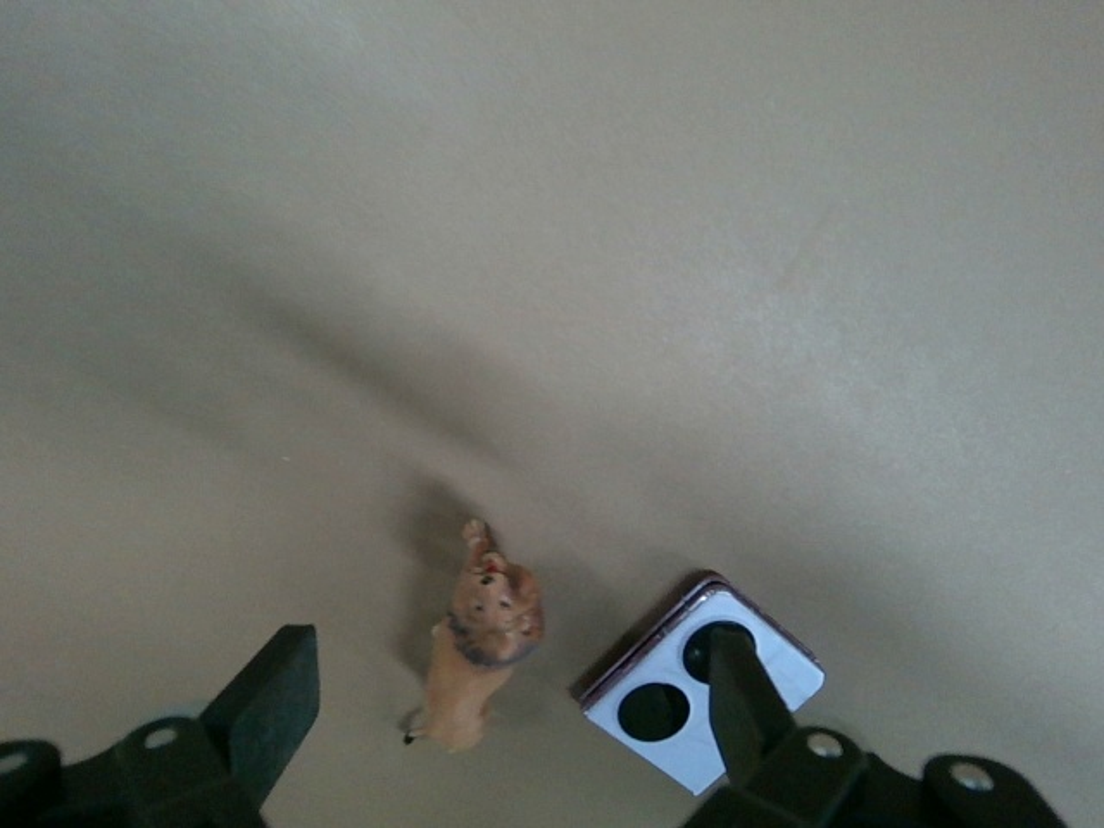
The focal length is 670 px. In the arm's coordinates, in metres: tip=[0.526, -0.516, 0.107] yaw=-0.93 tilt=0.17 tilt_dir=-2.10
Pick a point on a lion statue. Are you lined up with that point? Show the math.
Lion statue: pixel (480, 647)
Spot straight below the gripper: (514, 573)
Gap right in the image: about -0.012 m
Gap up in the image: about -0.022 m
Image right, in the arm's axes = (cos(yaw), sin(yaw)) = (cos(-0.93), sin(-0.93)) = (0.598, -0.802)
Image up, in the arm's axes = (-sin(yaw), cos(yaw)) = (0.802, 0.598)
Move = gap right * image right + gap up * image up = -0.012 * (0.598, -0.802) + (-0.022) * (0.802, 0.598) = (-0.025, -0.004) m
New position = tip + move = (0.526, -0.516) + (-0.025, -0.004) = (0.501, -0.520) m
Length of the move = sqrt((-0.025)^2 + (-0.004)^2) = 0.025 m
Lined up (within 0.02 m)? 0.025 >= 0.02, so no
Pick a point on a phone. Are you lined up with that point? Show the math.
Phone: pixel (664, 704)
Spot straight below the gripper: (514, 573)
Gap right in the image: about 0.061 m
Gap up in the image: about -0.083 m
Image right, in the arm's axes = (cos(yaw), sin(yaw)) = (cos(-0.93), sin(-0.93)) = (0.598, -0.802)
Image up, in the arm's axes = (-sin(yaw), cos(yaw)) = (0.802, 0.598)
Move = gap right * image right + gap up * image up = 0.061 * (0.598, -0.802) + (-0.083) * (0.802, 0.598) = (-0.030, -0.099) m
New position = tip + move = (0.526, -0.516) + (-0.030, -0.099) = (0.496, -0.615) m
Length of the move = sqrt((-0.030)^2 + (-0.099)^2) = 0.103 m
Lined up (within 0.02 m)? 0.103 >= 0.02, so no
